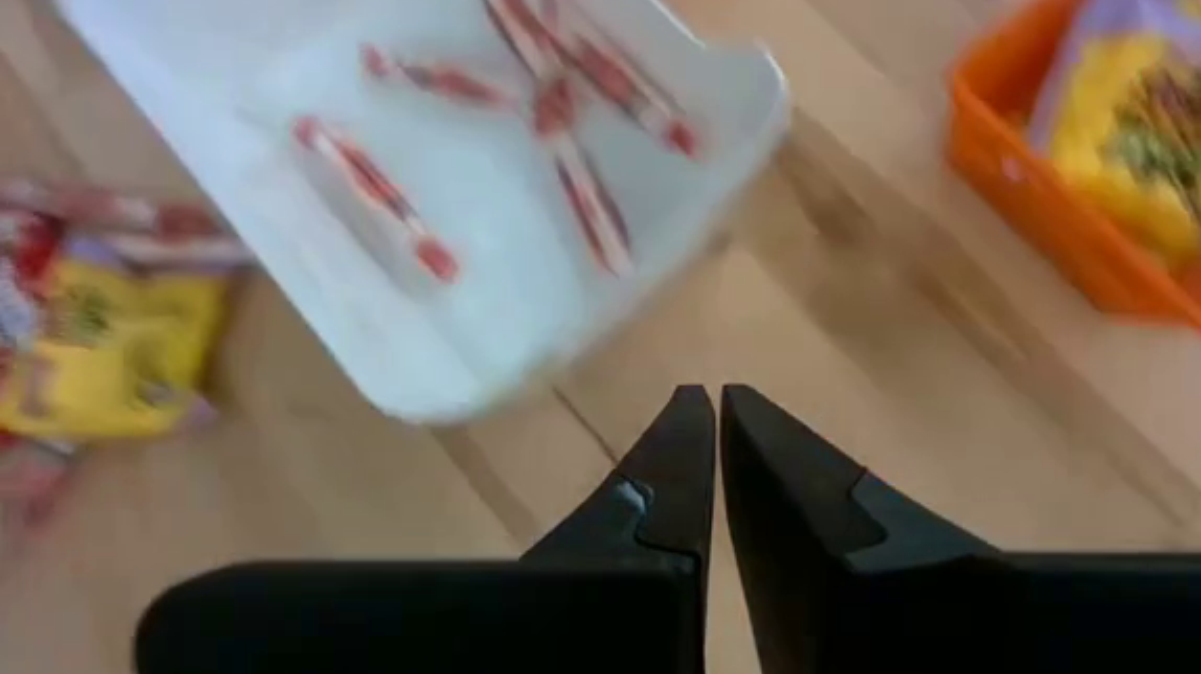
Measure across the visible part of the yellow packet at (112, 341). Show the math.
Physical size: about 6.3 cm
Endpoints: (100, 438), (123, 266)
Size in the image = sqrt((123 - 100)^2 + (438 - 266)^2) = 174 px
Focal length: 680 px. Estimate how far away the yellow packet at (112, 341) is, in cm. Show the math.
Distance = focal length * physical size / size in the image = 680 * 6.3 / 174 = 24.6 cm
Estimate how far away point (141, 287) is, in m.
0.251
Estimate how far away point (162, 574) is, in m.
0.245
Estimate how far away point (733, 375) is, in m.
0.244
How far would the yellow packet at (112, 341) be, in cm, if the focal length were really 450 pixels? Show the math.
Distance = focal length * physical size / size in the image = 450 * 6.3 / 174 = 16.3 cm
